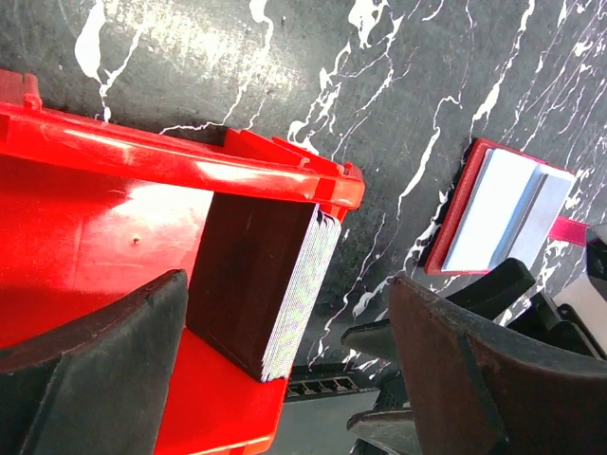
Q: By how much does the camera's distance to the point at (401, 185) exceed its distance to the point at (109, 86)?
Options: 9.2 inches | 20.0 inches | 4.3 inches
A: 4.3 inches
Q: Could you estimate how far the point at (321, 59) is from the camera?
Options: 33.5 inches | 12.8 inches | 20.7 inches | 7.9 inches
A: 7.9 inches
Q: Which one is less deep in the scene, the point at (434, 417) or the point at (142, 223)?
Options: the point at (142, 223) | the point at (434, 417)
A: the point at (434, 417)
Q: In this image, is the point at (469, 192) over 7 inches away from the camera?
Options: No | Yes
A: Yes
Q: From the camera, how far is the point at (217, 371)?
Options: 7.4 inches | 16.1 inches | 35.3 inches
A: 7.4 inches
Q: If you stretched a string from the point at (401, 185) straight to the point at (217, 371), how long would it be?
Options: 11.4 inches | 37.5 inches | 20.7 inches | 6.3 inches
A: 6.3 inches
